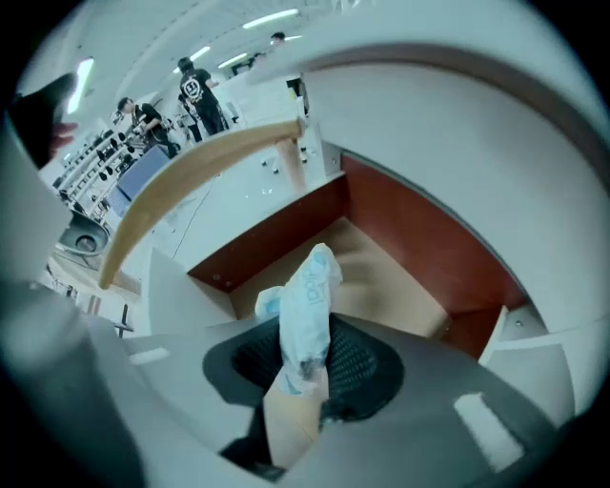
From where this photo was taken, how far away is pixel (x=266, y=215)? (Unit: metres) Maybe 0.197 metres.
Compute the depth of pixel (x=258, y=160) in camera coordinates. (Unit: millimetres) Maybe 1514 millimetres.
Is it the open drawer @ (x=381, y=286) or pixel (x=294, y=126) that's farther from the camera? The open drawer @ (x=381, y=286) is more distant.
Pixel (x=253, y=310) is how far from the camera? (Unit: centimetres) It's about 22.5 centimetres away.
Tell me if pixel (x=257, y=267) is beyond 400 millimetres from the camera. no
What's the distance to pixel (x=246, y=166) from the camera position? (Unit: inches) It's 60.3 inches away.
